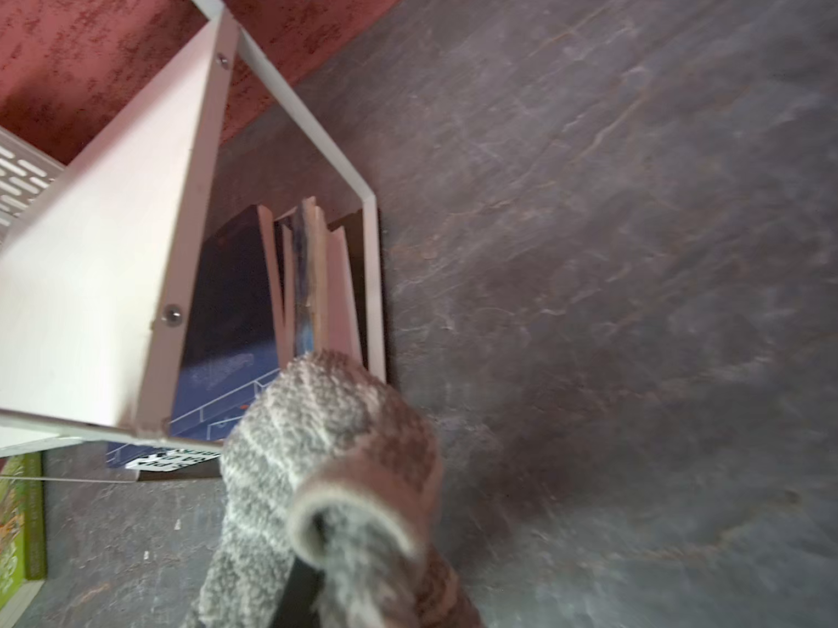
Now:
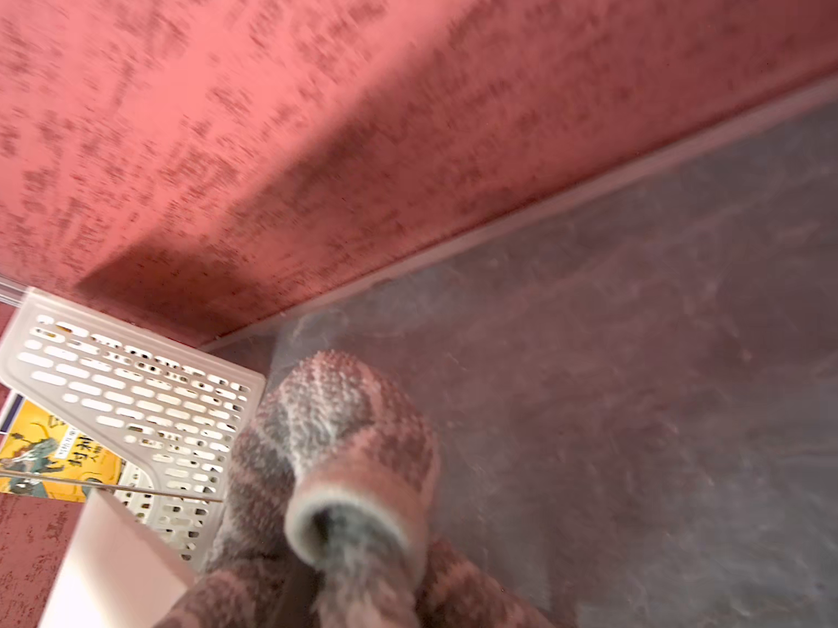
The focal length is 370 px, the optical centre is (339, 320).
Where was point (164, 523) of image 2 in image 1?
hidden
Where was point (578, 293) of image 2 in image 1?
[374, 64]
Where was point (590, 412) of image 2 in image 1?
[380, 112]
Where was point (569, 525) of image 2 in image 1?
[370, 166]
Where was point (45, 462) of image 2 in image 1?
out of view
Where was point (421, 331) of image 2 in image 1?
[285, 128]
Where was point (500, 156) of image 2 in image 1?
out of view
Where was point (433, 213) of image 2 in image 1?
[288, 51]
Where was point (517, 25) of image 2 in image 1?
out of view
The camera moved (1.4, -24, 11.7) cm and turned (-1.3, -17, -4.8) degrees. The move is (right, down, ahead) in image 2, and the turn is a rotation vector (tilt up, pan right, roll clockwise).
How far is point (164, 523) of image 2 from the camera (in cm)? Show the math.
Match in image 1: hidden, so can't triangulate
Estimated depth ≈ 42.6 cm
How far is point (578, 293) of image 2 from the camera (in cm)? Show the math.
Match in image 1: (374, 64)
Lens distortion: small, but non-square pixels can throw off triangulation
Estimated depth ≈ 24.3 cm
